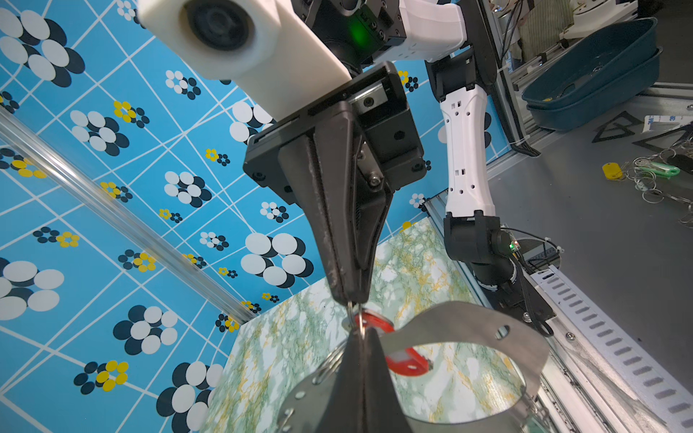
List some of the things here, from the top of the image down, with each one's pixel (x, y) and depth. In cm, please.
- blue plastic bin: [612, 51]; 61.6 cm
- blue plastic bin: [572, 116]; 57.4 cm
- yellow tag: [611, 171]; 45.4 cm
- metal keyring: [640, 175]; 42.0 cm

